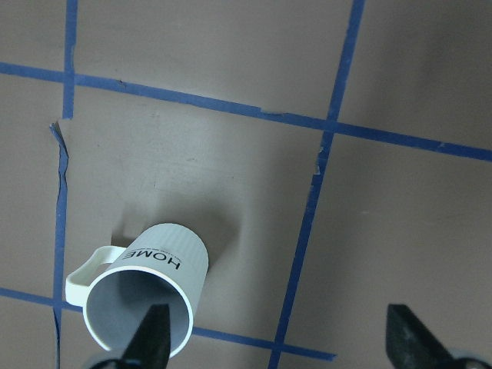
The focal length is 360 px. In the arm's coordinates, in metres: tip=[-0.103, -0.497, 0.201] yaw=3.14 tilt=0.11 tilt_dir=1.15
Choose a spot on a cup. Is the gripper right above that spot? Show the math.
Cup: pixel (161, 269)
Going straight down, the gripper lands at: (270, 202)
Error right in the picture ≈ -0.083 m
Error up in the picture ≈ -0.027 m
Picture right, in the arm's axes = (cos(yaw), sin(yaw)) = (cos(3.14), sin(3.14)) = (-1.000, 0.002)
Picture up, in the arm's axes = (-sin(yaw), cos(yaw)) = (-0.002, -1.000)
Move = error right × picture right + error up × picture up = -0.083 × (-1.000, 0.002) + (-0.027) × (-0.002, -1.000) = (0.083, 0.027) m
Target = tip + move = (-0.103, -0.497) + (0.083, 0.027) = (-0.020, -0.470) m
Length of the move = √(0.083² + 0.027²) = 0.087 m
Lined up (within 0.02 m)? 0.087 ≥ 0.02, so no
